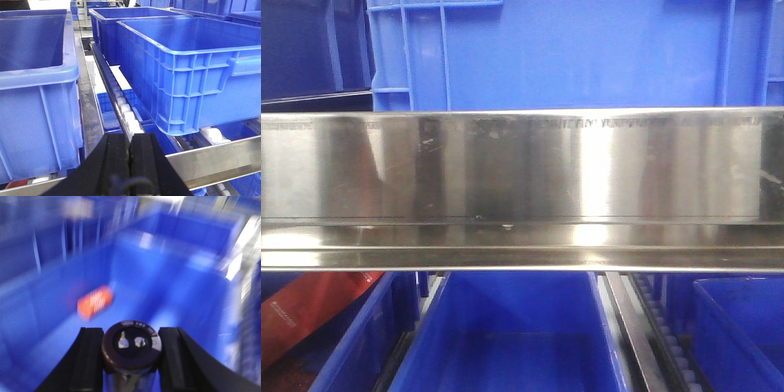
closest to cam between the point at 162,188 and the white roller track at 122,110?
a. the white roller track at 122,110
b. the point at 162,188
b. the point at 162,188

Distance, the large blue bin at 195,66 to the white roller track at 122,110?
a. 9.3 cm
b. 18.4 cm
b. 18.4 cm

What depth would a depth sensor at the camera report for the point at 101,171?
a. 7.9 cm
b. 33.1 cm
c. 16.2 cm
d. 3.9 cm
a. 7.9 cm

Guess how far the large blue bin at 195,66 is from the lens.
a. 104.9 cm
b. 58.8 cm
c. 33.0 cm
c. 33.0 cm

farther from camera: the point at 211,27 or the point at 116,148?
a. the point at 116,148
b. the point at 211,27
b. the point at 211,27

